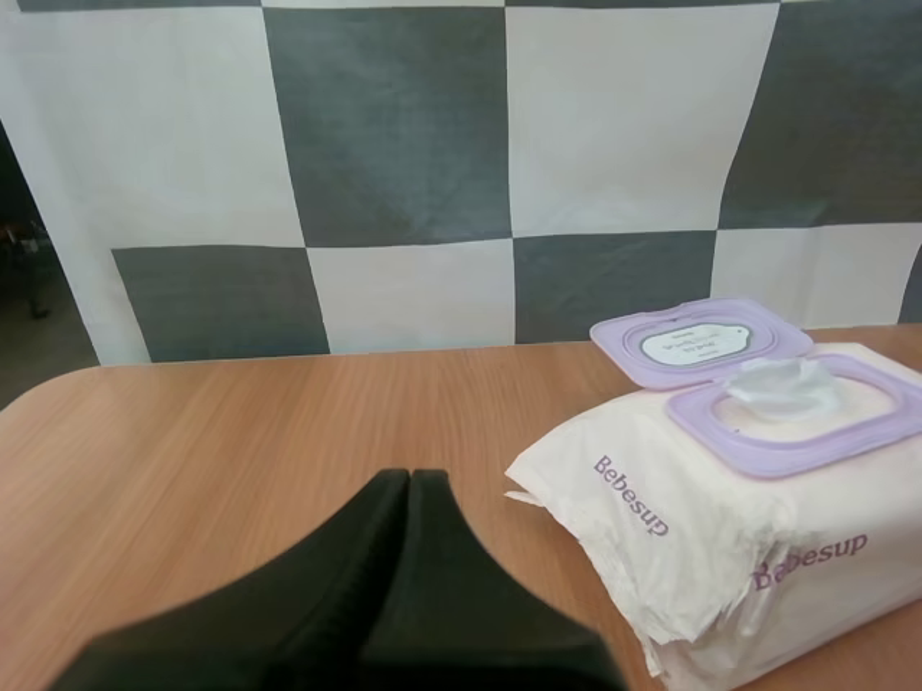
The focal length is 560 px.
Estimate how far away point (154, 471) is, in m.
0.347
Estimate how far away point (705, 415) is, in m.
0.246
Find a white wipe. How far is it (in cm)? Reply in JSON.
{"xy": [735, 572], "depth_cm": 20.0}
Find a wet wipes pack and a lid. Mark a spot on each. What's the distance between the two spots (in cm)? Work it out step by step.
Wet wipes pack: at (746, 536), depth ~ 20.2 cm
Lid: at (689, 344), depth ~ 30.6 cm
Offset across the image ~ 7.2 cm
Depth offset = 30.6 - 20.2 = 10.4 cm
Distance = sqrt(offset across the image**2 + depth offset**2) = sqrt(7.2**2 + 10.4**2) = 12.6 cm
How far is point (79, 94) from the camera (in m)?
0.371
